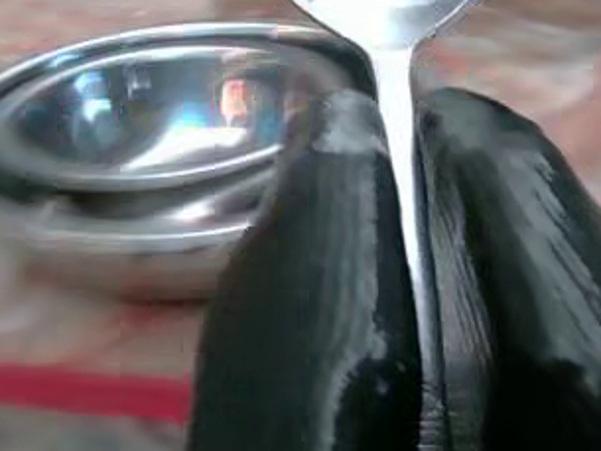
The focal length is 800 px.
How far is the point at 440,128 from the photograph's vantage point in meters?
0.087

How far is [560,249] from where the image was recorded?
0.212 feet

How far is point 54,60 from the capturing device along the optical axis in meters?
0.307

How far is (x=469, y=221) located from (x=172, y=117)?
0.249 meters

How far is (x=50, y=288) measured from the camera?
0.276m

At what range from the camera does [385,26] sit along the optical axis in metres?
0.110

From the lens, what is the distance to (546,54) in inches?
18.64

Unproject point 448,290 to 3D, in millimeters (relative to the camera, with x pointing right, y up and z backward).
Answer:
(14, -6, -74)

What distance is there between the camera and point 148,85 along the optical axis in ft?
1.004

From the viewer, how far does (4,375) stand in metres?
0.245

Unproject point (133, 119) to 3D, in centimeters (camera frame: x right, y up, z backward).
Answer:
(-6.4, 4.1, -30.3)

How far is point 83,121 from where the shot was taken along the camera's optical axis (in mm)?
297

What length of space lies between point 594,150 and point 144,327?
22.4 cm

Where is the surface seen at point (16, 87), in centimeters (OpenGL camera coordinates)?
(-10.6, 5.2, -29.6)
